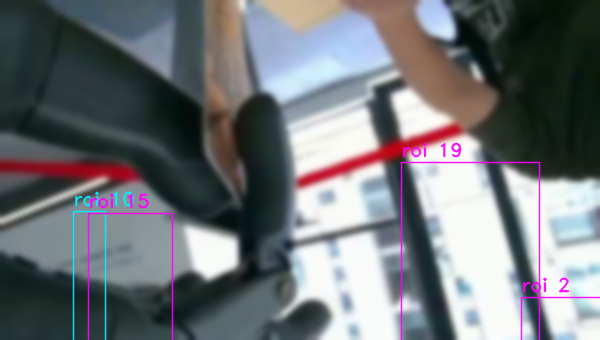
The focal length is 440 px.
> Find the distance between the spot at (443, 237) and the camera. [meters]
It's 3.30 metres away.
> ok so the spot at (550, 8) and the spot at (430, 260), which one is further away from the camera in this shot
The spot at (430, 260), I'd say.
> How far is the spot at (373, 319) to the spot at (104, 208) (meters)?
I get 2.40 metres.
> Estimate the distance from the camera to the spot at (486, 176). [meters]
Approximately 3.23 metres.
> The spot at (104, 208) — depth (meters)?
Roughly 3.53 metres.
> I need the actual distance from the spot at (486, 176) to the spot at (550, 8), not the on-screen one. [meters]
The distance is about 2.53 metres.
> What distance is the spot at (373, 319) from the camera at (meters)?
I'd estimate 3.53 metres.
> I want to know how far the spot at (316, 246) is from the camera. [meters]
Estimated at 3.81 metres.
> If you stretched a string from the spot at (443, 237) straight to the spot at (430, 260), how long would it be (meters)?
That's roughly 0.19 metres.
